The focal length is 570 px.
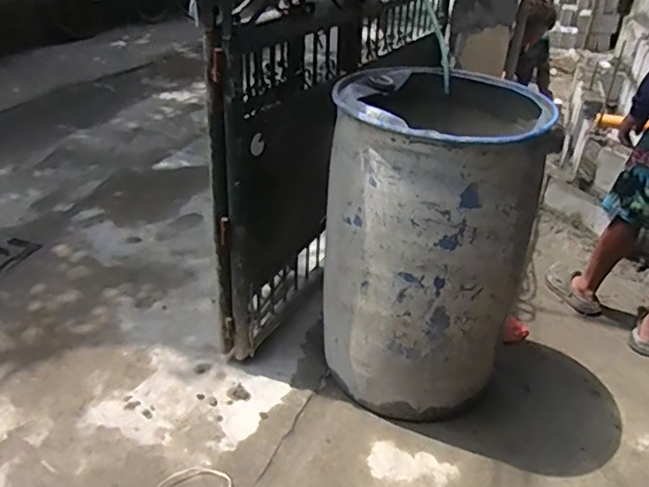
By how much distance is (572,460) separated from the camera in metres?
1.591

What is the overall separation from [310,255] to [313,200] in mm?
512

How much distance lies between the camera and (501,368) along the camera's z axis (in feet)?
6.193

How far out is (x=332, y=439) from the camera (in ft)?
5.315

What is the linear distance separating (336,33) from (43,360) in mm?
1415

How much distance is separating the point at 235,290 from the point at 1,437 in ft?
2.454

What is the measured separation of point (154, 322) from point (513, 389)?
1272 mm

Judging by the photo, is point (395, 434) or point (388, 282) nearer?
point (388, 282)

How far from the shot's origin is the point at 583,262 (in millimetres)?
2515

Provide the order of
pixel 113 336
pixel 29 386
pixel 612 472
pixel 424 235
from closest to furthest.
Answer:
pixel 424 235 → pixel 612 472 → pixel 29 386 → pixel 113 336

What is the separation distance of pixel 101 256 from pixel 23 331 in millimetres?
465

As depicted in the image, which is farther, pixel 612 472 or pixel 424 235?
pixel 612 472

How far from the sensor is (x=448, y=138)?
1216 millimetres

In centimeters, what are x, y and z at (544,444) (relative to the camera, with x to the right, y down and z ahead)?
(64.7, 59.2, 163.3)

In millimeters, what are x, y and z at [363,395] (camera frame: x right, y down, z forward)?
(118, 450, 1679)

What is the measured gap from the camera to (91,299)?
7.134ft

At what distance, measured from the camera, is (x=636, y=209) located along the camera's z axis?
188.4 centimetres

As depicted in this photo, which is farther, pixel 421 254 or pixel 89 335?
pixel 89 335

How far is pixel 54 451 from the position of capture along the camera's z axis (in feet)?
5.217

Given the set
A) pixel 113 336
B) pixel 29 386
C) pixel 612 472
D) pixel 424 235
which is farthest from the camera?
pixel 113 336

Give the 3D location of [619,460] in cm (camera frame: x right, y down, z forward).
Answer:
(85.9, 63.0, 160.0)

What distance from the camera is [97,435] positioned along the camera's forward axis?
1634 mm

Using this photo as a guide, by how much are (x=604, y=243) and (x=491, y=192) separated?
1026mm
